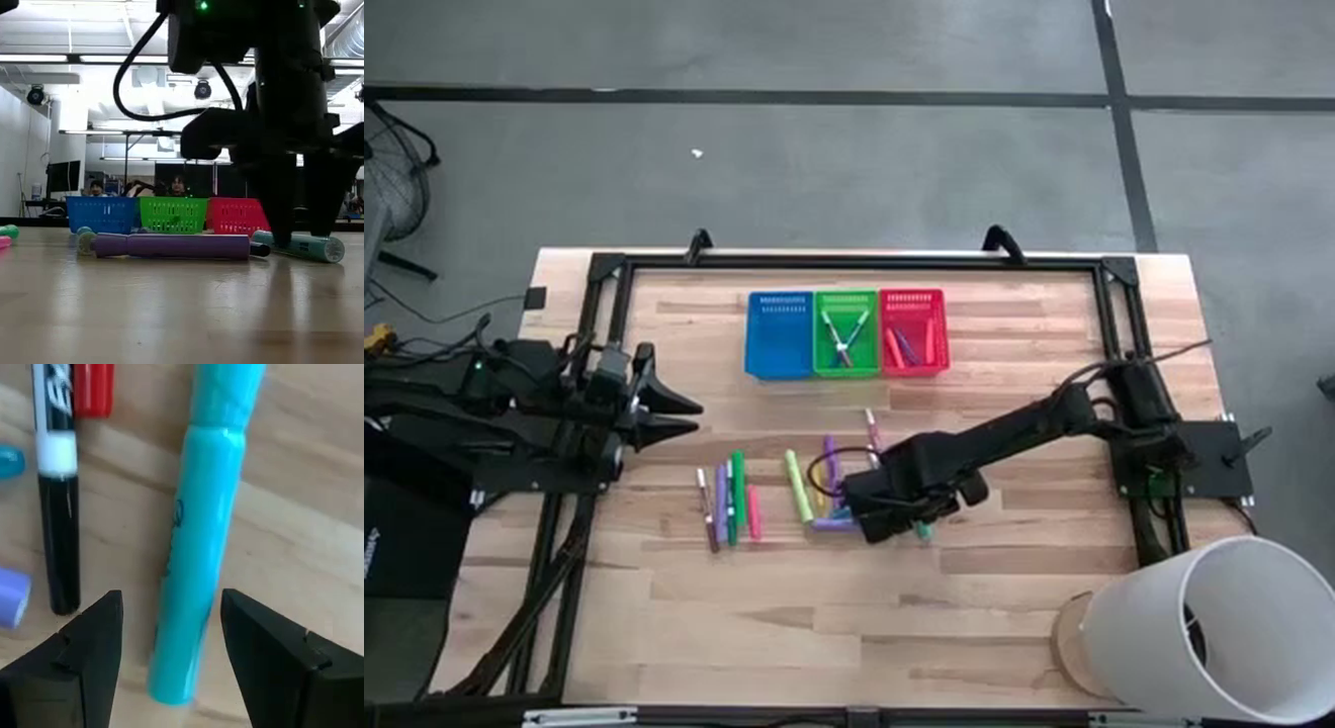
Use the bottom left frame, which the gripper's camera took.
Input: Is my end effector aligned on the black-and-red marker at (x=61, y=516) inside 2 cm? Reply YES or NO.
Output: NO.
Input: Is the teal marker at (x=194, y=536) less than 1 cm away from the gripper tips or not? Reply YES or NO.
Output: NO.
